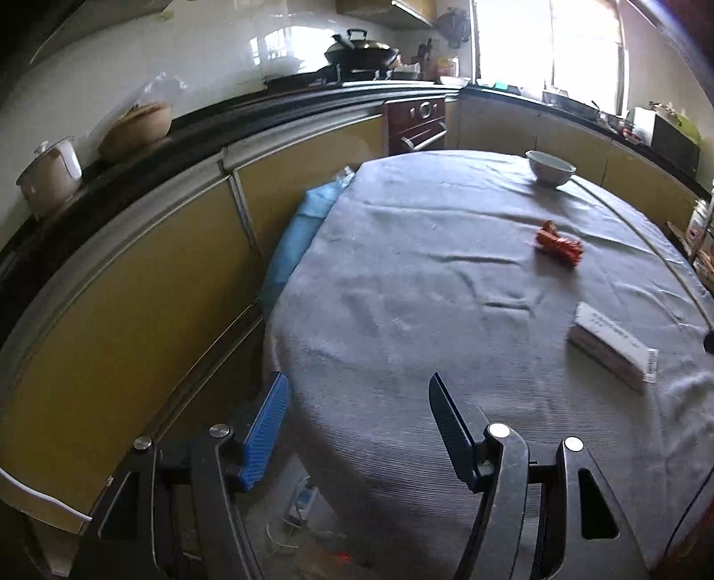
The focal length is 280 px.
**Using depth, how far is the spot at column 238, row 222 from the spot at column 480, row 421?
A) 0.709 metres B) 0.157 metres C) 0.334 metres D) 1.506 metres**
C) 0.334 metres

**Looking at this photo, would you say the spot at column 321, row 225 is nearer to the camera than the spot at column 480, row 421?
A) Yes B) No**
B) No

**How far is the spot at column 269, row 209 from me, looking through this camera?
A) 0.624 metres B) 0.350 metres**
B) 0.350 metres

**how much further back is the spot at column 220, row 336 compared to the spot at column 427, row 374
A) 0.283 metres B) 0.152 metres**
B) 0.152 metres

